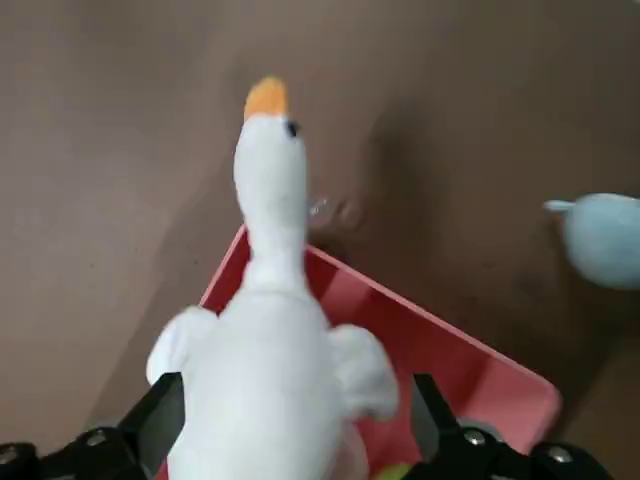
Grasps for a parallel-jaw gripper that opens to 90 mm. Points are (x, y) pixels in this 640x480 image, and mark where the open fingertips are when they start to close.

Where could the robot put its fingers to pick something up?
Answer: [[453, 364], [493, 309]]

